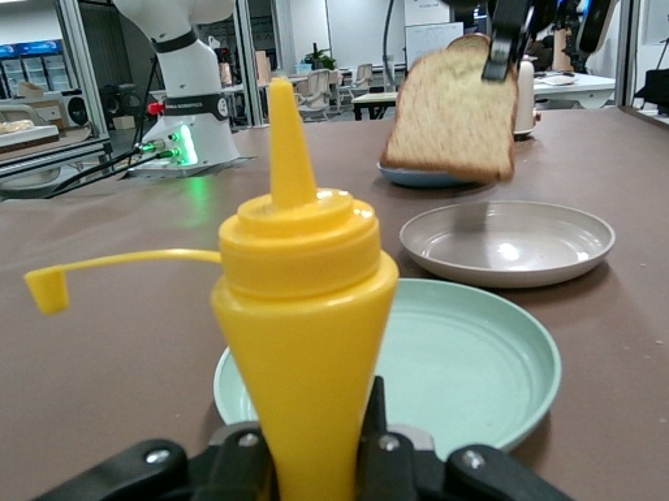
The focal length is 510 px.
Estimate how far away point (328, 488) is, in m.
0.114
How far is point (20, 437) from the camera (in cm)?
28.7
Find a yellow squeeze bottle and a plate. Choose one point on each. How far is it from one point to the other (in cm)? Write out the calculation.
Yellow squeeze bottle: at (302, 297), depth ≈ 9.5 cm
Plate: at (501, 242), depth ≈ 50.5 cm
Offset in the image plane ≈ 14.6 cm
Depth offset = 50.5 − 9.5 = 41.0 cm
Straight-line distance = √(offset in the image plane² + depth offset²) = √(14.6² + 41.0²) = 43.5 cm
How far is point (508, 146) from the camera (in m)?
0.473
